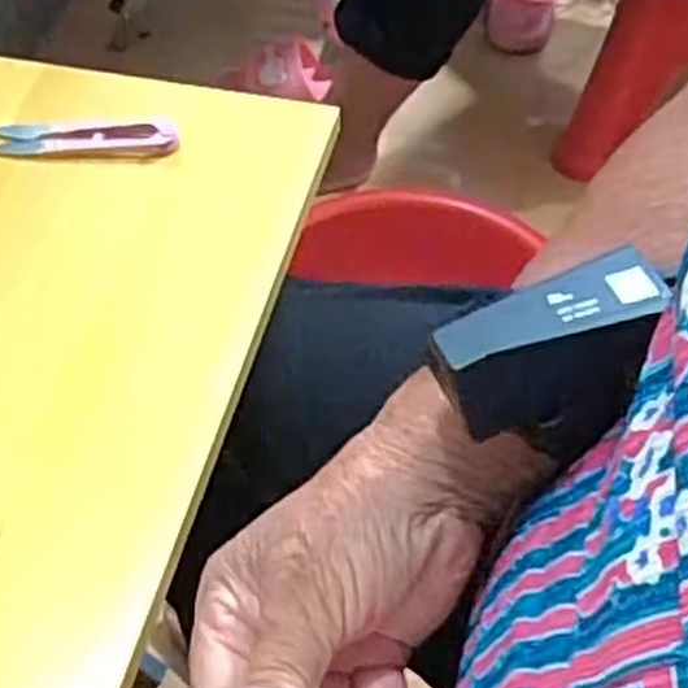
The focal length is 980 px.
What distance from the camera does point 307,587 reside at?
12.29 inches

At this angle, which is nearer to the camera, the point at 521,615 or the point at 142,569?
the point at 521,615

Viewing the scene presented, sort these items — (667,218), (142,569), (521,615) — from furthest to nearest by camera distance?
1. (142,569)
2. (667,218)
3. (521,615)

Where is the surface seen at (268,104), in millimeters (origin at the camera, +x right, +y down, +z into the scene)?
(-40, -125, 516)

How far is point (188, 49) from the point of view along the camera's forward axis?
4.554ft

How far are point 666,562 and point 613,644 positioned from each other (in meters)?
0.02

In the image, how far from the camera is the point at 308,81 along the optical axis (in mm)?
1288

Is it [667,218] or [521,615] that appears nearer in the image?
[521,615]

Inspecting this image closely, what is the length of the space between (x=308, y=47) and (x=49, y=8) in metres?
0.35

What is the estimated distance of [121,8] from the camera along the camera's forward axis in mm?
1300

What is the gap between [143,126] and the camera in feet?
1.63

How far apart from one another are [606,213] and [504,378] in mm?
81

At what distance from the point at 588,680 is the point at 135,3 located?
124.1 cm

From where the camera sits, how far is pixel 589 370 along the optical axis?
294 mm

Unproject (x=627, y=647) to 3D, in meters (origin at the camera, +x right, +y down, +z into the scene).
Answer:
(0.061, 0.066, 0.218)

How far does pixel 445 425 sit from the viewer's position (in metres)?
0.33

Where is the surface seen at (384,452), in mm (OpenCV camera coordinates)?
(13, 36, 328)

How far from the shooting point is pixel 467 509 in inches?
13.07

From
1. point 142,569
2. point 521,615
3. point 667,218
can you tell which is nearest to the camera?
point 521,615

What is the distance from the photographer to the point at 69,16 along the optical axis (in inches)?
50.22

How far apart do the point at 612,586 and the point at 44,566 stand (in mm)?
229

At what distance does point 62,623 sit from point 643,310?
9.20 inches
